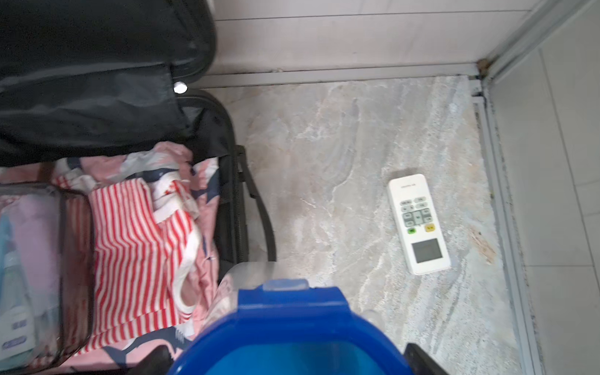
> how far away is point (173, 95) from the camera in this shot
A rough figure will do.
29 centimetres, roughly.
> Need the closer of point (471, 83) and point (398, 203) to the camera.
Should be point (398, 203).
> Distance of point (267, 163) from the lens? A rough figure will do.
Somewhere near 39 centimetres.
> Quick one: depth of point (133, 224)? A rough figure will do.
About 26 centimetres from the camera.
> distance from point (267, 163) to point (471, 83)? A rough figure will do.
37 centimetres or so.
